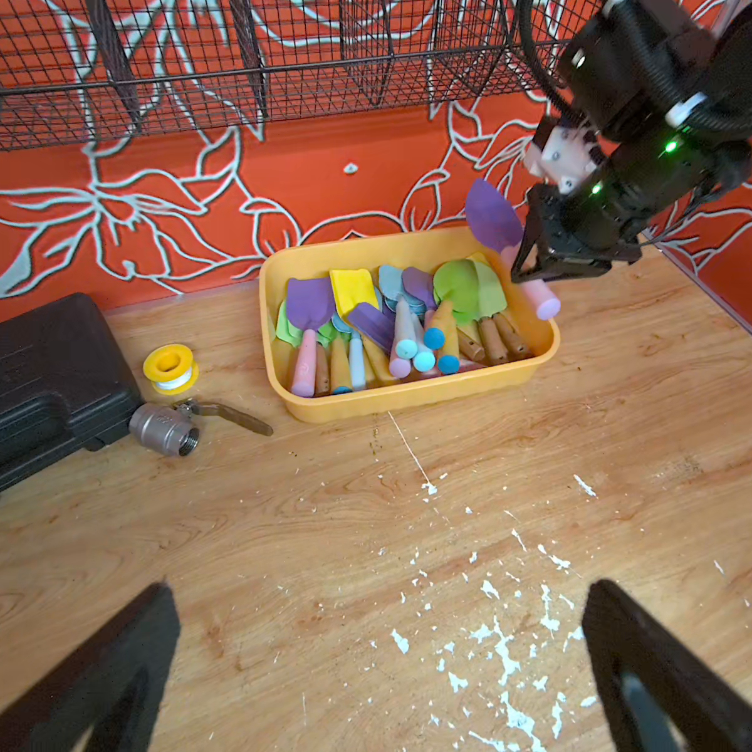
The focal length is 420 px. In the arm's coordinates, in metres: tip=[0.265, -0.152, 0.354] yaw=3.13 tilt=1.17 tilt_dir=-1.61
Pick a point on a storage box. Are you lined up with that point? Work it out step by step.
Storage box: pixel (402, 398)
Going straight down, the gripper lands at: (356, 706)
Error right in the picture ~ 0.046 m
Error up in the picture ~ 0.261 m
Picture right, in the arm's axes = (cos(yaw), sin(yaw)) = (cos(3.13), sin(3.13)) = (-1.000, 0.012)
Picture up, in the arm's axes = (-sin(yaw), cos(yaw)) = (-0.012, -1.000)
Move = error right * picture right + error up * picture up = 0.046 * (-1.000, 0.012) + 0.261 * (-0.012, -1.000) = (-0.049, -0.260) m
Goal = tip + move = (0.265, -0.152) + (-0.049, -0.260) = (0.216, -0.412) m
Distance to move = sqrt((-0.049)**2 + (-0.260)**2) = 0.265 m
Lined up (within 0.02 m)? 0.265 >= 0.02, so no
